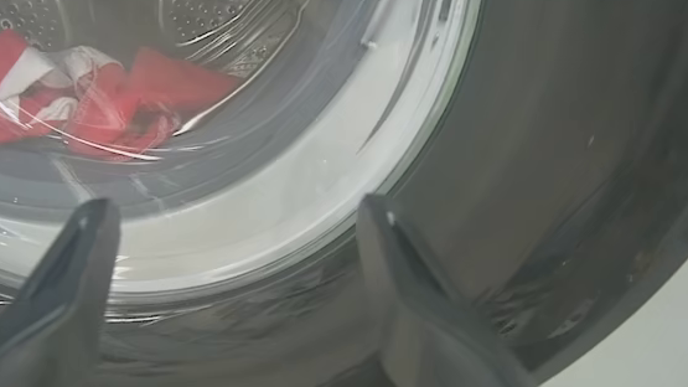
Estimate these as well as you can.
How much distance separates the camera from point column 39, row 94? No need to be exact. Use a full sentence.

Measured from the camera, point column 39, row 94 is 351mm away.

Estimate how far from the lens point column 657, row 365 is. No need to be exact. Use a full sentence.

The camera is separated from point column 657, row 365 by 951mm.

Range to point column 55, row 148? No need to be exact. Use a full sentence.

The range from the camera to point column 55, row 148 is 352mm.

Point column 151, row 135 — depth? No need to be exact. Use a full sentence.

The z-distance from the camera to point column 151, row 135 is 370mm.

